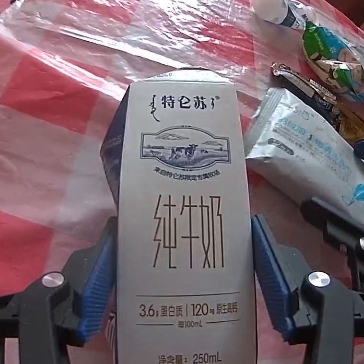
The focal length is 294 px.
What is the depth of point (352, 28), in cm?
41.5
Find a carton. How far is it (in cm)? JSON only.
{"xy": [186, 220], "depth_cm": 10.8}
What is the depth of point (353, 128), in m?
0.241
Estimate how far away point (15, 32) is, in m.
0.172
